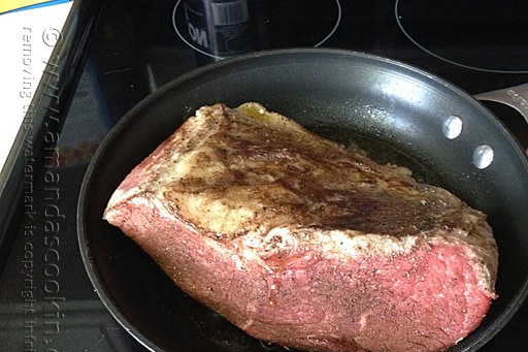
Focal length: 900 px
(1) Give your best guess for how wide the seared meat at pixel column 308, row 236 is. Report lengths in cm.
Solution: 12 cm
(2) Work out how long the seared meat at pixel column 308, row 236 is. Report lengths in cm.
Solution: 23 cm
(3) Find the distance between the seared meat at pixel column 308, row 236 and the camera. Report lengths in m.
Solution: 0.53 m
